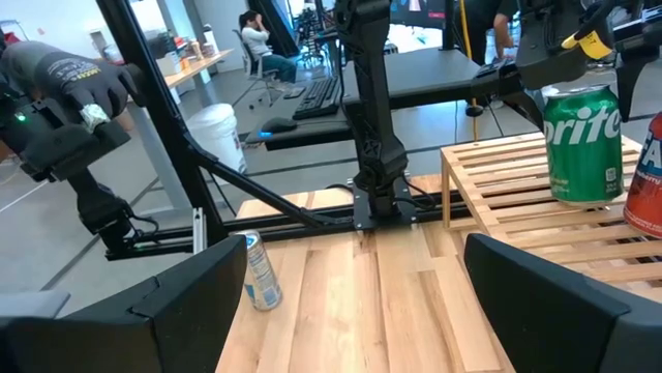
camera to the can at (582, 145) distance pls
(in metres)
0.343 m
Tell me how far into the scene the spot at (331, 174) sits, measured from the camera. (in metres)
2.670 m
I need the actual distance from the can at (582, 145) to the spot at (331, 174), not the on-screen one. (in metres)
2.339 m
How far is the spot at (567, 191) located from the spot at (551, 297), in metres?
0.370 m
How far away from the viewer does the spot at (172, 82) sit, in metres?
2.170 m
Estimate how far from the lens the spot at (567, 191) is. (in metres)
0.368 m
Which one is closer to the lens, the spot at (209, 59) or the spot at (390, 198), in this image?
the spot at (390, 198)
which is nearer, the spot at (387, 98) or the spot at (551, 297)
the spot at (551, 297)
